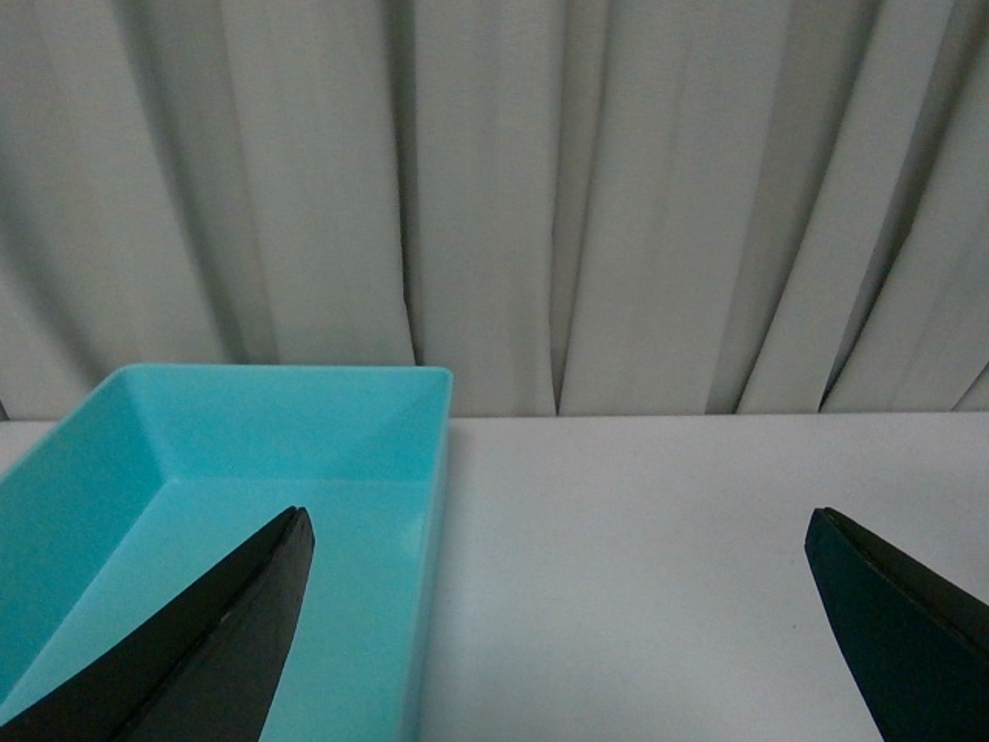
> Exercise: find the lateral displacement from the fingertips to the blue box at column 201, row 447.
[1] right: 23 cm
[2] left: 23 cm
[2]
> What's the approach distance from the fingertips to the blue box at column 201, row 447?
[1] 15 cm
[2] 30 cm
[3] 21 cm
[2]
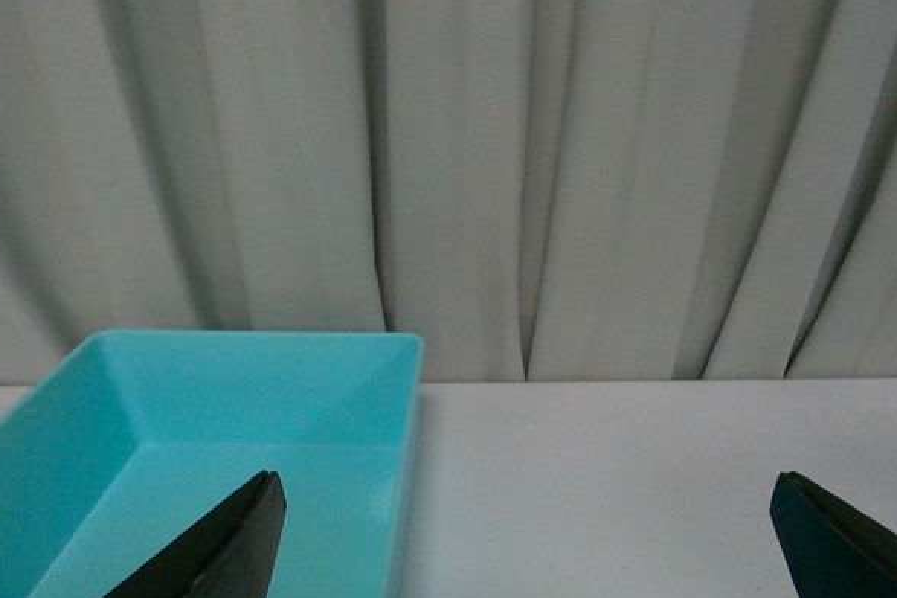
> Exercise: find the lateral displacement from the fingertips to the turquoise tray at column 206, row 430.
[1] right: 21 cm
[2] left: 21 cm
[2]
> What's the approach distance from the fingertips to the turquoise tray at column 206, row 430?
[1] 14 cm
[2] 30 cm
[2]
